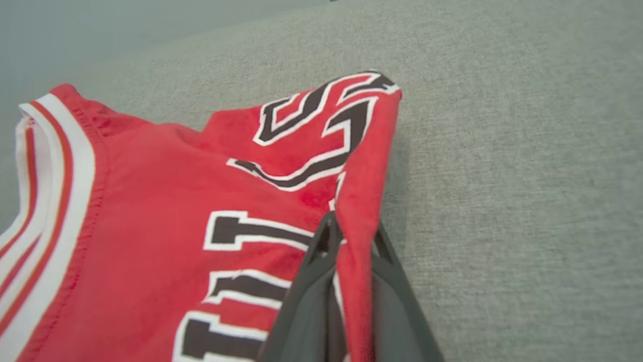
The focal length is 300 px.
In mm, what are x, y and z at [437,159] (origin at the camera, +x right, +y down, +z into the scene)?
(52, -9, 134)

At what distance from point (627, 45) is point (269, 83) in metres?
0.21

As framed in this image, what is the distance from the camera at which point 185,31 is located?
64.6 cm

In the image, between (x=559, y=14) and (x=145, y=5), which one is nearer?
(x=559, y=14)

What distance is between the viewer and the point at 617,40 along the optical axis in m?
0.15

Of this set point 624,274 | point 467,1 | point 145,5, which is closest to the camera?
point 624,274

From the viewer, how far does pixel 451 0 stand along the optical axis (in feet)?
0.75

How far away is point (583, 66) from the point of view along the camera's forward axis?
0.15 meters

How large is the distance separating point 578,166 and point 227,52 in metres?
0.26

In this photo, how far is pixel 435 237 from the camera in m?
0.11

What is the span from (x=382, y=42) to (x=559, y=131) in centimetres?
12.6

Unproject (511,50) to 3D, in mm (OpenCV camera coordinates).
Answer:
(108, -74, 168)

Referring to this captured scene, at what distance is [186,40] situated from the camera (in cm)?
33.1

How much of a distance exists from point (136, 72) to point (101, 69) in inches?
3.34

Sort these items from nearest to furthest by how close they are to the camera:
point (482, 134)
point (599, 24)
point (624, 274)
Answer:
point (624, 274)
point (482, 134)
point (599, 24)

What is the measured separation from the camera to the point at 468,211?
117mm

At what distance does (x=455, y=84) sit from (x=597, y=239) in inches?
3.90

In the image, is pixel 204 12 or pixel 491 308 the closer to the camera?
pixel 491 308

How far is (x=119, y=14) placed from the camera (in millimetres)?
631

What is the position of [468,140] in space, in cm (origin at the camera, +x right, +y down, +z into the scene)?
(6.8, -1.9, 13.7)

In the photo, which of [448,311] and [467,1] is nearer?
[448,311]

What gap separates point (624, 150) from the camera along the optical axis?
11.4 cm

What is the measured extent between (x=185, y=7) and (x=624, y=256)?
0.73 metres
